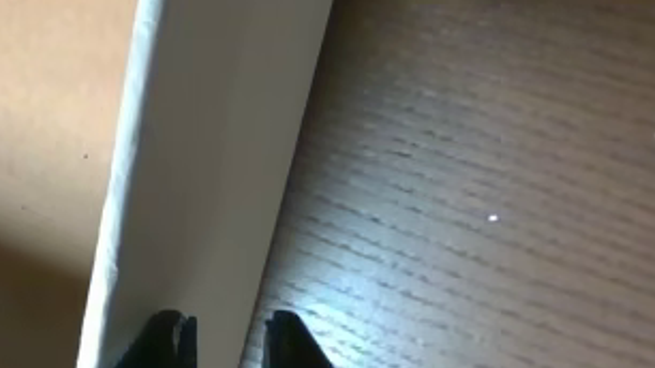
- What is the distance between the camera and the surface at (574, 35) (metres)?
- It's about 0.152 metres away.
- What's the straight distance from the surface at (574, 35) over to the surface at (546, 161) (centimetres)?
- About 2.8 centimetres apart.
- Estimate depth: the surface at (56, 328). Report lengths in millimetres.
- The camera is 205 millimetres from the surface at (56, 328).
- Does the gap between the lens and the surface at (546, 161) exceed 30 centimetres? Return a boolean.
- false
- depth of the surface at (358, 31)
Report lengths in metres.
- 0.160 metres, roughly.
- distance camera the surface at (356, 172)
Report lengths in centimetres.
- 17.2 centimetres, roughly.
